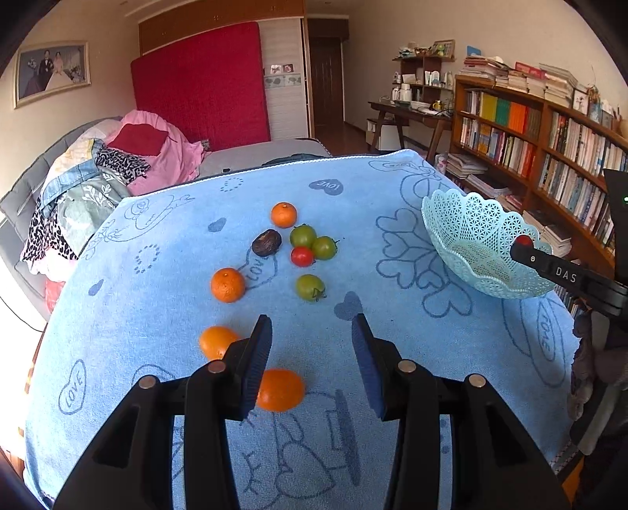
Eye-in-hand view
width of the dark wrinkled brown fruit at (267, 243) less than 6 cm?
=> yes
depth relative to the camera, the smooth round orange citrus fruit at (282, 388) vs the small red tomato at (302, 255): farther or closer?
=> closer
From the camera's point of view, does the smooth round orange citrus fruit at (282, 388) need to move closer or farther to get to the dark wrinkled brown fruit at (267, 243)?
=> farther
